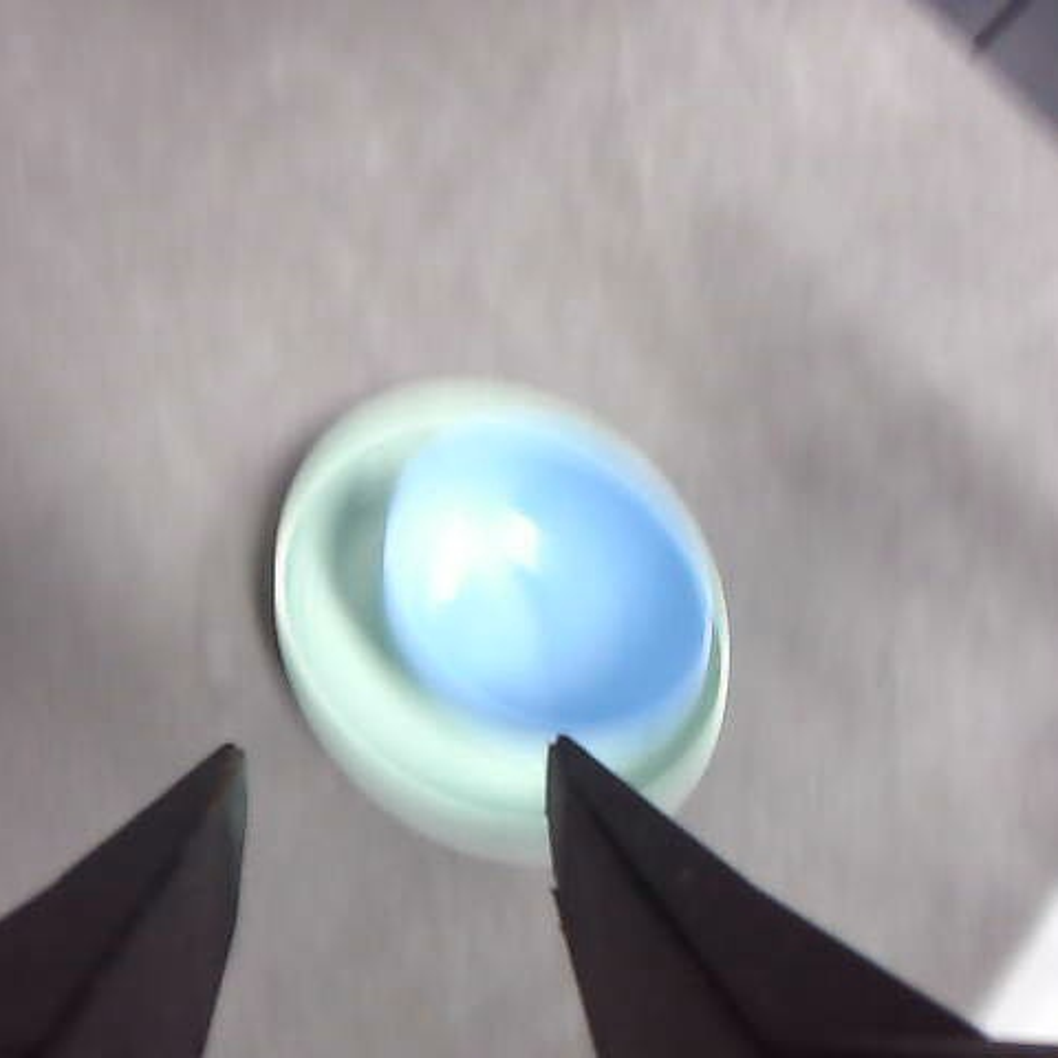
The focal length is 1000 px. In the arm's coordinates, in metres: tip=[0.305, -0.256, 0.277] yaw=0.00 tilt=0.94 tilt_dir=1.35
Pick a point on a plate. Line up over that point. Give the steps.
Plate: pixel (340, 640)
Spot straight below the gripper: (191, 1008)
Offset right in the image ~ 0.043 m
Offset up in the image ~ 0.132 m
Image right, in the arm's axes = (cos(yaw), sin(yaw)) = (cos(0.00), sin(0.00)) = (1.000, 0.000)
Image up, in the arm's axes = (-sin(yaw), cos(yaw)) = (0.000, 1.000)
Move = offset right * image right + offset up * image up = 0.043 * (1.000, 0.000) + 0.132 * (0.000, 1.000) = (0.043, 0.132) m
Goal = tip + move = (0.305, -0.256) + (0.043, 0.132) = (0.348, -0.124) m
Length of the move = sqrt(0.043**2 + 0.132**2) = 0.139 m
Lined up before moving (within 0.02 m)? 0.139 >= 0.02, so no
